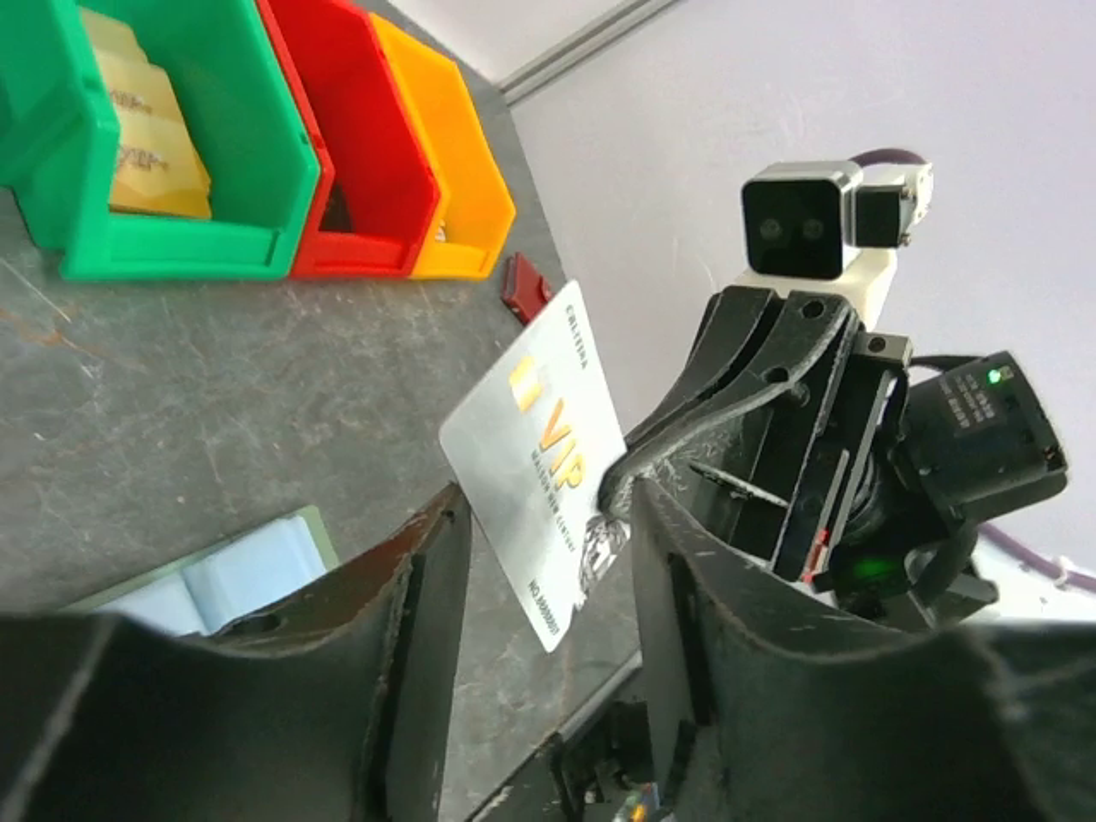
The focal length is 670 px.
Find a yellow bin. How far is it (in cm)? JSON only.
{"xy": [473, 218], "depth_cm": 58.4}
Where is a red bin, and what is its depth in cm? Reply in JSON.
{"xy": [374, 204], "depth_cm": 47.8}
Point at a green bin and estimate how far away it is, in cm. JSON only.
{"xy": [59, 124], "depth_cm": 26.0}
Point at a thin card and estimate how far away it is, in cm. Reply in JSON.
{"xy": [531, 444], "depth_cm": 15.6}
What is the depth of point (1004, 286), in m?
0.702
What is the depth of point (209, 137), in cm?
36.9
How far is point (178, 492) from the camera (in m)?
0.313
